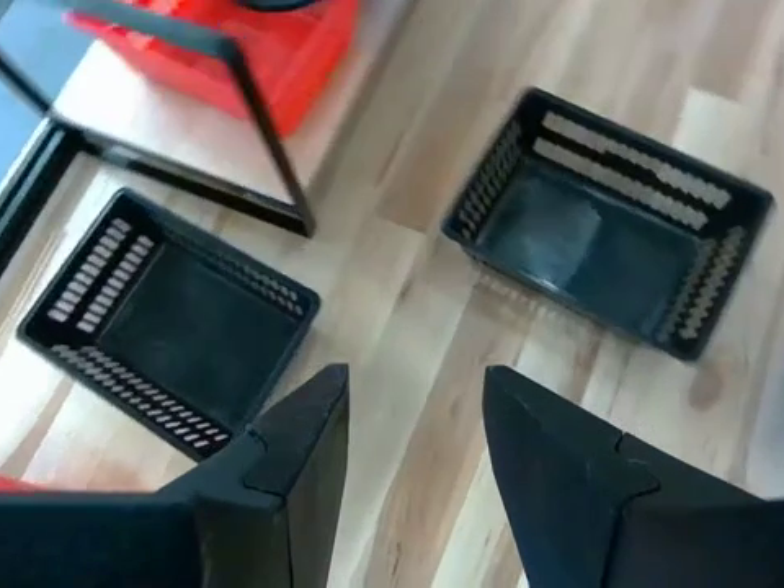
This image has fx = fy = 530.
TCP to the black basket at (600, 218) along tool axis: 0.262 metres.
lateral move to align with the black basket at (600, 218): Right: 0.141 metres.
